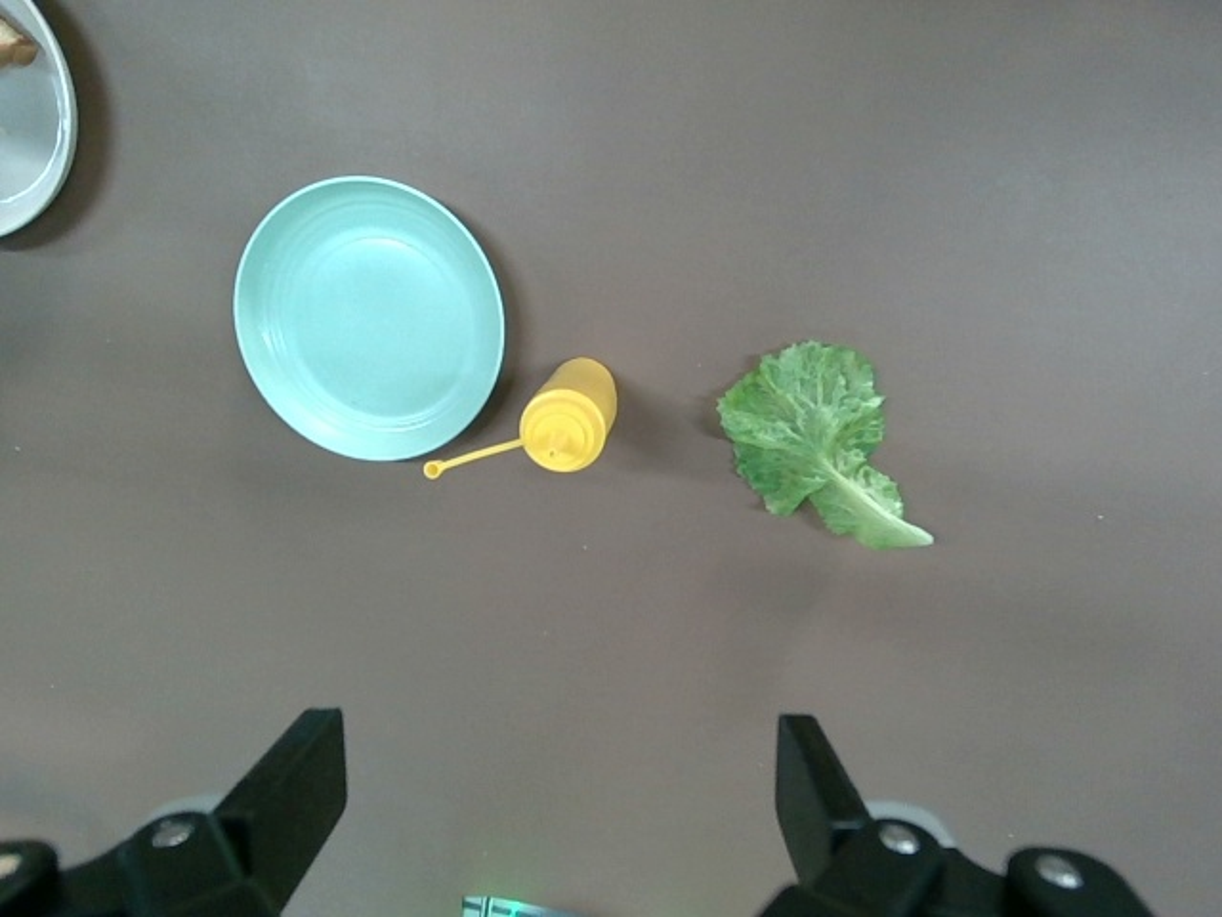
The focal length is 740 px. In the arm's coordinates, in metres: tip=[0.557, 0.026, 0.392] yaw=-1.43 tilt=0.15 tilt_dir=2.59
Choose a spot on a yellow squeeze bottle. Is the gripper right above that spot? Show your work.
Yellow squeeze bottle: pixel (568, 415)
Going straight down, the gripper lands at: (647, 418)
Offset right in the picture ~ -0.037 m
Offset up in the picture ~ 0.027 m
Picture right, in the arm's axes = (cos(yaw), sin(yaw)) = (cos(-1.43), sin(-1.43)) = (0.140, -0.990)
Picture up, in the arm's axes = (-sin(yaw), cos(yaw)) = (0.990, 0.140)
Move = offset right * picture right + offset up * picture up = -0.037 * (0.140, -0.990) + 0.027 * (0.990, 0.140) = (0.022, 0.040) m
Goal = tip + move = (0.557, 0.026) + (0.022, 0.040) = (0.579, 0.066) m
Distance to move = sqrt(0.022**2 + 0.040**2) = 0.046 m
Lined up (within 0.02 m)? 0.046 >= 0.02, so no
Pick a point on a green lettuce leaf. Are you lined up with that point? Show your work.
Green lettuce leaf: pixel (820, 434)
Going straight down, the gripper lands at: (647, 418)
Offset right in the picture ~ 0.122 m
Offset up in the picture ~ -0.007 m
Picture right, in the arm's axes = (cos(yaw), sin(yaw)) = (cos(-1.43), sin(-1.43)) = (0.140, -0.990)
Picture up, in the arm's axes = (-sin(yaw), cos(yaw)) = (0.990, 0.140)
Move = offset right * picture right + offset up * picture up = 0.122 * (0.140, -0.990) + (-0.007) * (0.990, 0.140) = (0.010, -0.122) m
Goal = tip + move = (0.557, 0.026) + (0.010, -0.122) = (0.567, -0.096) m
Distance to move = sqrt(0.010**2 + (-0.122)**2) = 0.122 m
Lined up (within 0.02 m)? 0.122 >= 0.02, so no
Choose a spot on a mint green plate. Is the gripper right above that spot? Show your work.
Mint green plate: pixel (367, 316)
Going straight down, the gripper lands at: (647, 418)
Offset right in the picture ~ -0.204 m
Offset up in the picture ~ 0.077 m
Picture right, in the arm's axes = (cos(yaw), sin(yaw)) = (cos(-1.43), sin(-1.43)) = (0.140, -0.990)
Picture up, in the arm's axes = (-sin(yaw), cos(yaw)) = (0.990, 0.140)
Move = offset right * picture right + offset up * picture up = -0.204 * (0.140, -0.990) + 0.077 * (0.990, 0.140) = (0.048, 0.213) m
Goal = tip + move = (0.557, 0.026) + (0.048, 0.213) = (0.605, 0.239) m
Distance to move = sqrt(0.048**2 + 0.213**2) = 0.218 m
Lined up (within 0.02 m)? 0.218 >= 0.02, so no
